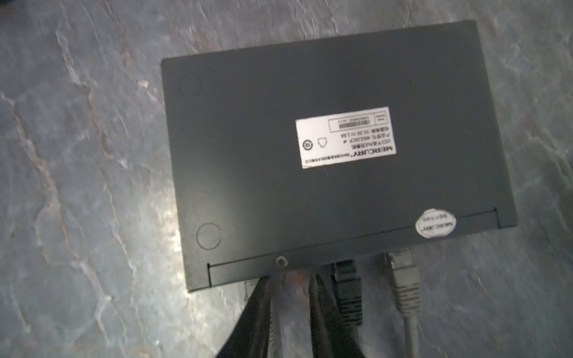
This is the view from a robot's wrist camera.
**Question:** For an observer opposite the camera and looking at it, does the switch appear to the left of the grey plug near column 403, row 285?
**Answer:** no

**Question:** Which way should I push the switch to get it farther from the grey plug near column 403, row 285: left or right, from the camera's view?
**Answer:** left

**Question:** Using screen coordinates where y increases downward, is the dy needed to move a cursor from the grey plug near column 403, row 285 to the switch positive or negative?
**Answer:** negative

